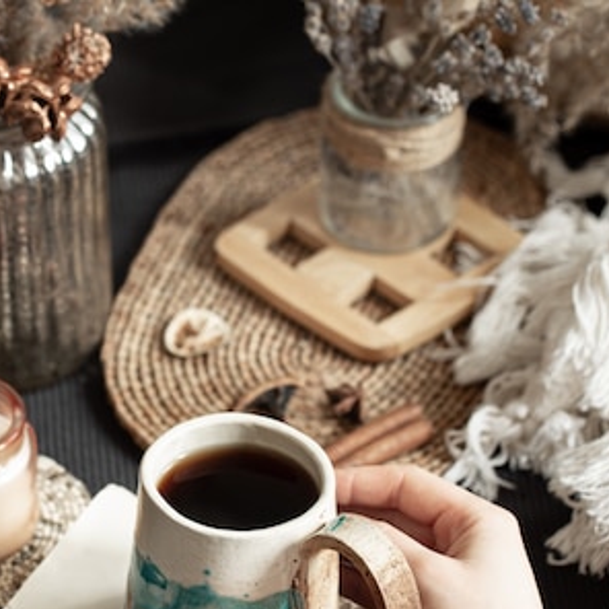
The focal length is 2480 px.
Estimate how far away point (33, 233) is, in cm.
135.4
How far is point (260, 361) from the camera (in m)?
1.43
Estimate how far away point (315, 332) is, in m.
1.45
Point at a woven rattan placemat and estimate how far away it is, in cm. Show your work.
Pixel: (254, 319)
Edge pixels: (101, 352), (542, 204)
Size in pixels = √((542 − 101)² + (352 − 204)²) = 465 px
True size ≈ 27.3 cm
Depth = focal length × true size ÷ size in pixels = 2480 × 27.3 ÷ 465 = 145.6 cm
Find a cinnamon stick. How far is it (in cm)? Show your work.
Pixel: (373, 433)
Edge pixels: (328, 455), (420, 408)
Size in pixels = √((420 − 328)² + (455 − 408)²) = 103 px
True size ≈ 5.7 cm
Depth = focal length × true size ÷ size in pixels = 2480 × 5.7 ÷ 103 = 137.2 cm
